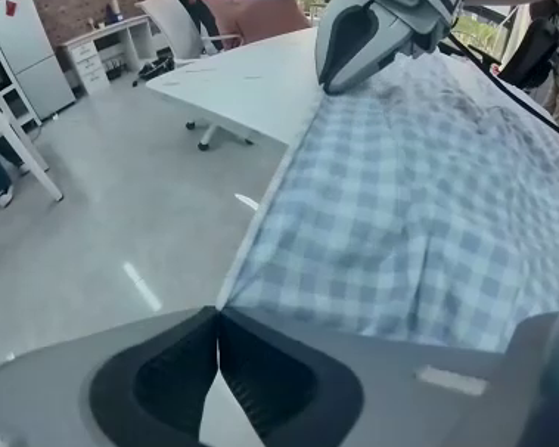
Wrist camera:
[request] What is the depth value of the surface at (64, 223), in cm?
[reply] 89.1 centimeters
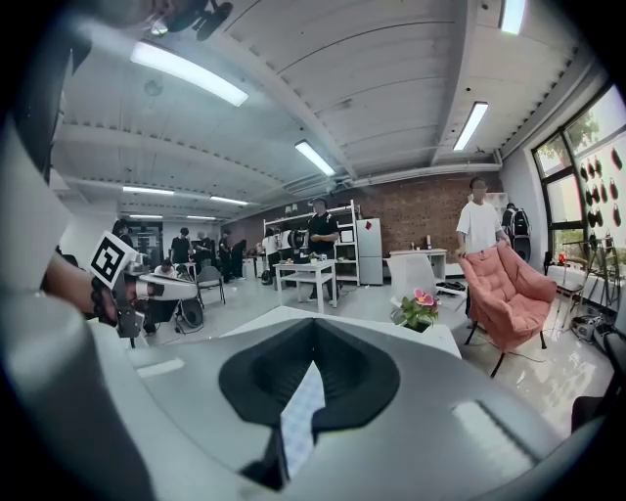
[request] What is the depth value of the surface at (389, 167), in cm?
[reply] 332.0 centimeters
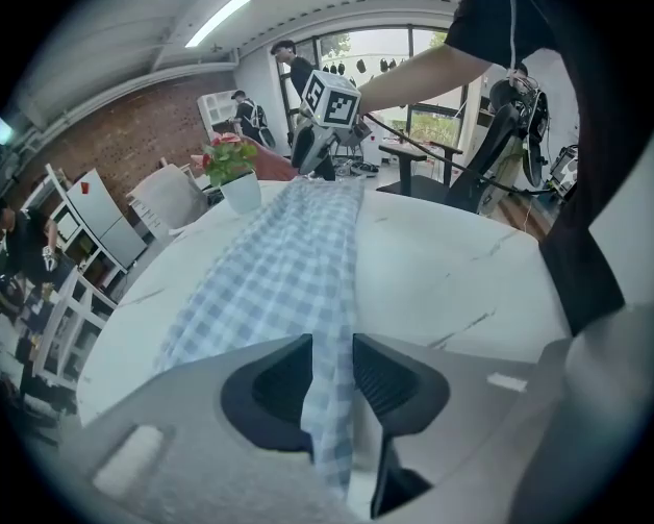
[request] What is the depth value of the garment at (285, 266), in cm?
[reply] 17.8 centimeters
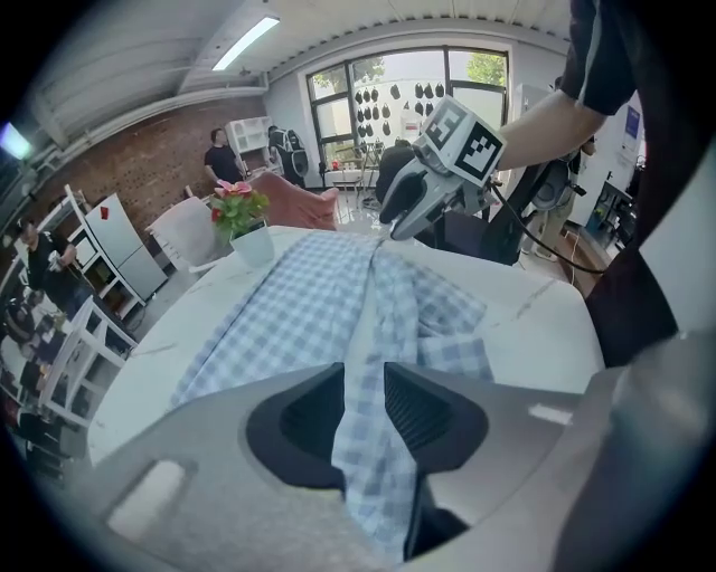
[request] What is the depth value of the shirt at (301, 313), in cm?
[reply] 20.0 centimeters
